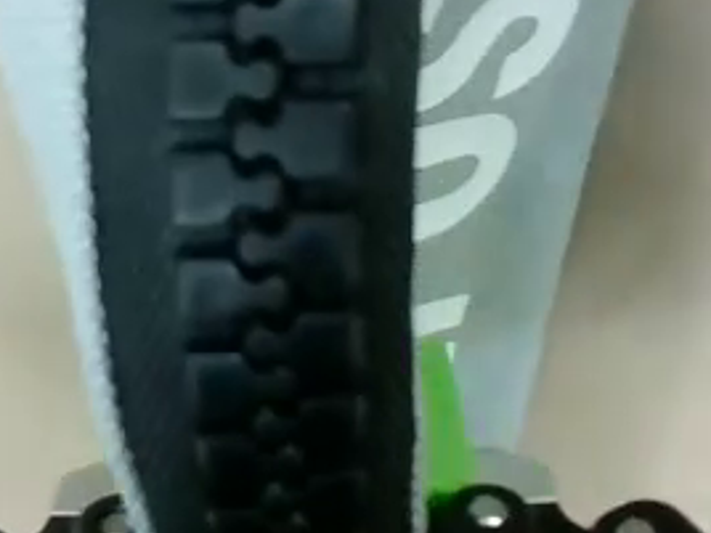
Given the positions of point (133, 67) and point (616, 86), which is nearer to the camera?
point (133, 67)

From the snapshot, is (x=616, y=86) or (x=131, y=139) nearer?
(x=131, y=139)

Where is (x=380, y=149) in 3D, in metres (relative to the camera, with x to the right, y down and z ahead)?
(0.002, -0.008, 0.065)

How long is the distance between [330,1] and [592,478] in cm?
16.6

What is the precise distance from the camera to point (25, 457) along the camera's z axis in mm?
211

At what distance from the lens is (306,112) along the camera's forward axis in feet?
0.21

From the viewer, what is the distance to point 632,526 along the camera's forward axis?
10.8 centimetres

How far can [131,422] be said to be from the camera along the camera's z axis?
7.4 cm

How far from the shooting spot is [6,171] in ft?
0.56

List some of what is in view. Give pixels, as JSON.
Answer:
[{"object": "pouch", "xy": [531, 118]}]

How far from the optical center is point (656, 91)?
154 millimetres

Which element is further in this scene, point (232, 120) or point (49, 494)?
point (49, 494)

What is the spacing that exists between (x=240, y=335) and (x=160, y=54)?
21mm

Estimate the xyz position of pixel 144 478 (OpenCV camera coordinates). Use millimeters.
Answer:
(-17, 18, 77)

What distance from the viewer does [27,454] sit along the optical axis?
8.30 inches

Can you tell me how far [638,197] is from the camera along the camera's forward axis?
165mm

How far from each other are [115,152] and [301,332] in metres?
0.02

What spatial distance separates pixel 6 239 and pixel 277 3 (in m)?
0.13
